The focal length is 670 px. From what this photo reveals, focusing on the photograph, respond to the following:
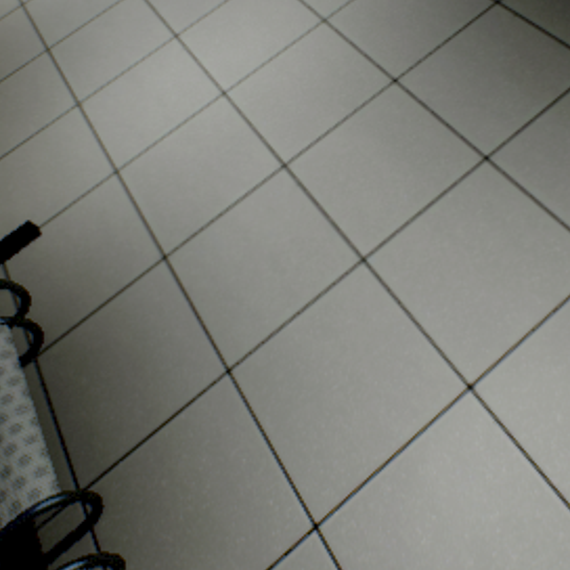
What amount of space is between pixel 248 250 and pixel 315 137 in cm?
46

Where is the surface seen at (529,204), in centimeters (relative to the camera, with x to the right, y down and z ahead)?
(72, -24, 190)

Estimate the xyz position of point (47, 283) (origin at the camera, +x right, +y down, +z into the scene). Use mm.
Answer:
(-802, -37, 2541)

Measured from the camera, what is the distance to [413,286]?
1955mm

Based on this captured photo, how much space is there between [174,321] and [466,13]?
4.88ft

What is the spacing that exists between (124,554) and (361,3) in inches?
78.5

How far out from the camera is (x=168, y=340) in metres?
2.23

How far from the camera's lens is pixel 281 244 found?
2207 millimetres

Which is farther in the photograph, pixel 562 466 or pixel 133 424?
pixel 133 424

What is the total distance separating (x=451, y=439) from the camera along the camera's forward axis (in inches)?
69.0

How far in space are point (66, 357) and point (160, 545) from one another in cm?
70

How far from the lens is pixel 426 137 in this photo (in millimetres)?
2146

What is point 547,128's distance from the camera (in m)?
1.97

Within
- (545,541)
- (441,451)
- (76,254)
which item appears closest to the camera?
(545,541)

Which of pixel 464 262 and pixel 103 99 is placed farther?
pixel 103 99

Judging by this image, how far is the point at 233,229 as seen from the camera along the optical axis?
2.31m

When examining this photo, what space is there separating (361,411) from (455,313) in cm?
36

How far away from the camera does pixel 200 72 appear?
2.73 m

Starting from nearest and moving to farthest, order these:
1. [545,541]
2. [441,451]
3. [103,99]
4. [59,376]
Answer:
[545,541], [441,451], [59,376], [103,99]

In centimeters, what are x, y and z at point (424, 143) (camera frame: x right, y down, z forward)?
(46, -47, 214)

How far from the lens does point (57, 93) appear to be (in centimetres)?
303

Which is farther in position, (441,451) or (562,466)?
(441,451)

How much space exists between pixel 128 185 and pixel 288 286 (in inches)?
33.1
